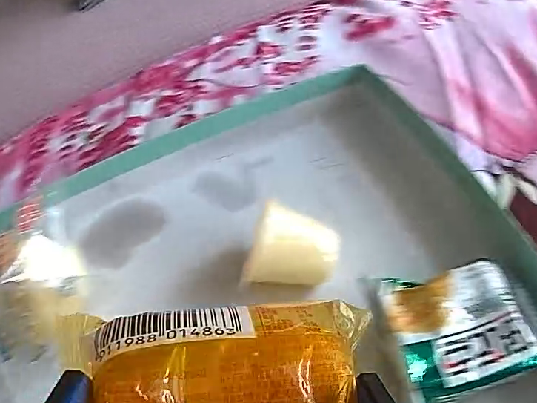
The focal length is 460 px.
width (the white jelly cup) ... 1.6 in
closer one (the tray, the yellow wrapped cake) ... the yellow wrapped cake
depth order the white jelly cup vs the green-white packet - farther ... the white jelly cup
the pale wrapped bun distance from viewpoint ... 8.1 in
